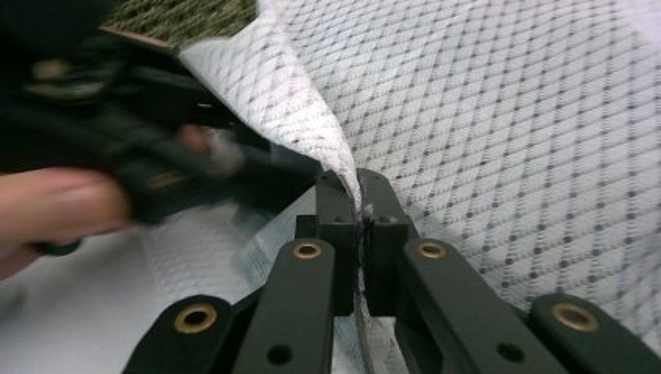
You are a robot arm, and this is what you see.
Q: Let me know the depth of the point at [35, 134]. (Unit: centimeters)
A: 10.8 centimeters
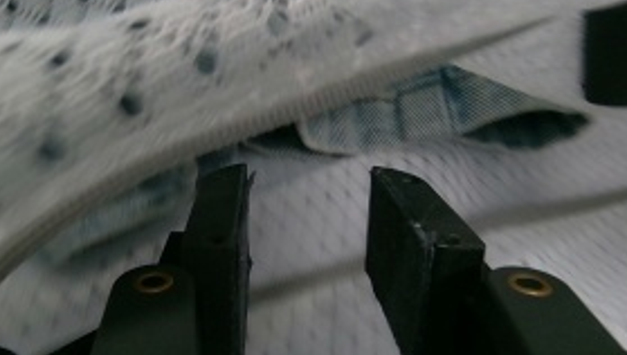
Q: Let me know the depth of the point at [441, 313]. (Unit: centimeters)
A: 7.7 centimeters
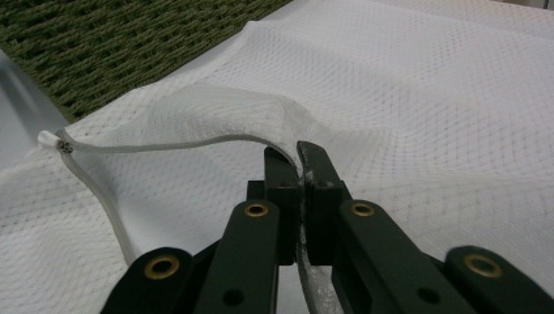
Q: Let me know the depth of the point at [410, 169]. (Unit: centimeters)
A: 18.4 centimeters
